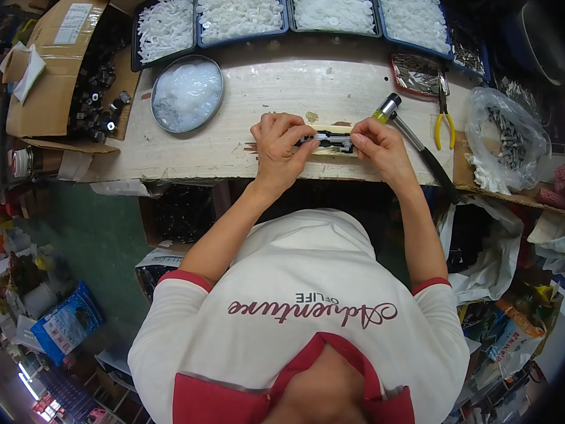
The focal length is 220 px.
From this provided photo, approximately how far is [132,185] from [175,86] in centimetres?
21.8

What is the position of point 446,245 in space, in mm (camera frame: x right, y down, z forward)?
(418, 87, 431)

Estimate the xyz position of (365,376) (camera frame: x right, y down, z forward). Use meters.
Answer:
(0.071, 0.135, 0.131)

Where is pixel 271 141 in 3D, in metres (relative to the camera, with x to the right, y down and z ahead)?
(-0.013, -0.087, 0.260)

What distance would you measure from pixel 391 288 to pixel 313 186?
14.64 inches

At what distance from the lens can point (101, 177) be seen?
37.0 centimetres

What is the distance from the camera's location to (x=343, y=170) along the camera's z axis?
1.095ft

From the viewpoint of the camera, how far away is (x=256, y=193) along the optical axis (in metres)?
0.296

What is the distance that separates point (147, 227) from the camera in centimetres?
86.3

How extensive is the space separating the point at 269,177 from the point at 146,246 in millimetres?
1197

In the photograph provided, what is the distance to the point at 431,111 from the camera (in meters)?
0.294

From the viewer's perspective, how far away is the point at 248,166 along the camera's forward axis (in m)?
0.343

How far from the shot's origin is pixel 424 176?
32.1 centimetres

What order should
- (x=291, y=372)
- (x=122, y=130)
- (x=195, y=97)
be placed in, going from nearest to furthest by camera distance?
1. (x=291, y=372)
2. (x=195, y=97)
3. (x=122, y=130)

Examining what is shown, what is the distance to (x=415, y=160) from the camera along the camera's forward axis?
315 millimetres

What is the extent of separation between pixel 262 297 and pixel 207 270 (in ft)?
0.458

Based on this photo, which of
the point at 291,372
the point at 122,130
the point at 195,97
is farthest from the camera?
the point at 122,130

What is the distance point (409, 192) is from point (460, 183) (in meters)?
0.192

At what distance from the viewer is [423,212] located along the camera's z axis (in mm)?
256

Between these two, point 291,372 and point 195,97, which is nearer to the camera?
point 291,372

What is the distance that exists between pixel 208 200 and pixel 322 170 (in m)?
0.586
